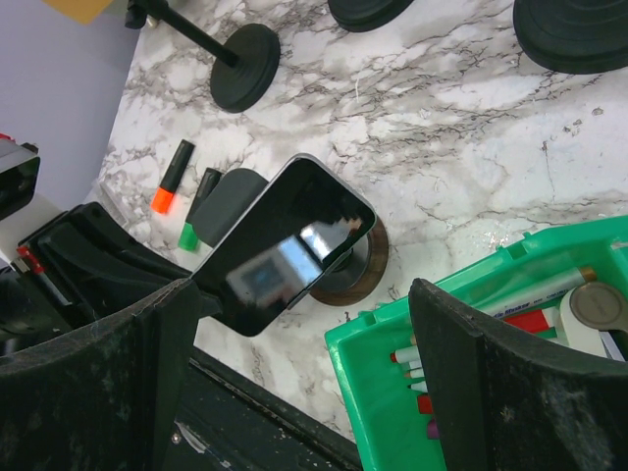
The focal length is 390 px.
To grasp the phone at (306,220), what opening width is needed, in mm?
70 mm

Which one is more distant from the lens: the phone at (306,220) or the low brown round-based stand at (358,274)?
My answer is the low brown round-based stand.

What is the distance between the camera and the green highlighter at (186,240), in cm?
The depth is 46.9 cm.

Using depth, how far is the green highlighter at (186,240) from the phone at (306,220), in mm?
Estimated: 266 mm.

